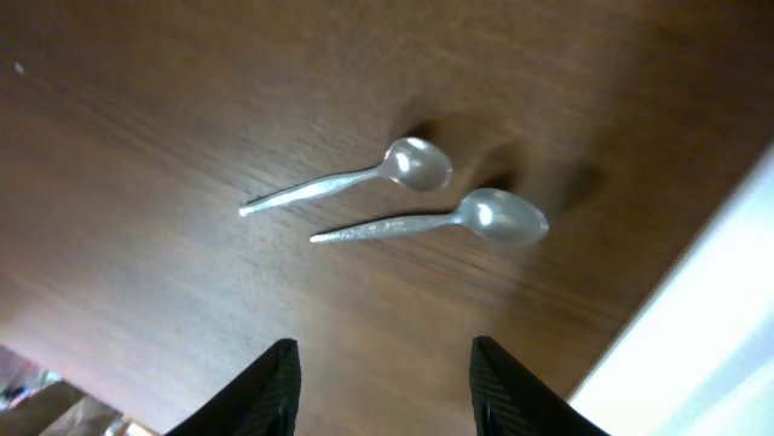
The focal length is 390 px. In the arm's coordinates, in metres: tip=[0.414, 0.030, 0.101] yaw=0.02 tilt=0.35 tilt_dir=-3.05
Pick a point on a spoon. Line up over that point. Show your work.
Spoon: at (415, 165)
Going straight down, the gripper lands at: (465, 191)
Offset right in the image: about -0.025 m
Offset up in the image: about 0.009 m
Image right, in the arm's axes = (cos(yaw), sin(yaw)) = (cos(0.02), sin(0.02)) = (1.000, 0.020)
Image up, in the arm's axes = (-sin(yaw), cos(yaw)) = (-0.020, 1.000)
Move = offset right * image right + offset up * image up = -0.025 * (1.000, 0.020) + 0.009 * (-0.020, 1.000) = (-0.025, 0.008) m
Goal = tip + move = (0.414, 0.030) + (-0.025, 0.008) = (0.389, 0.038) m
Distance to move = sqrt((-0.025)^2 + 0.008^2) = 0.026 m
Lined up before moving (within 0.02 m)? 0.026 >= 0.02, so no
